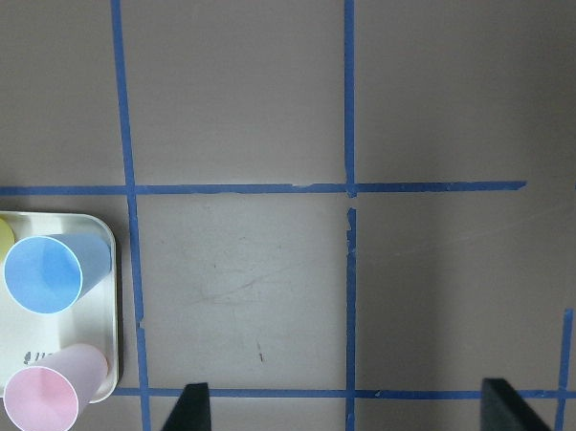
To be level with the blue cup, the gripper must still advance 0.309 meters.
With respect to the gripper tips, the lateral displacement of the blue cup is 0.290 meters left.
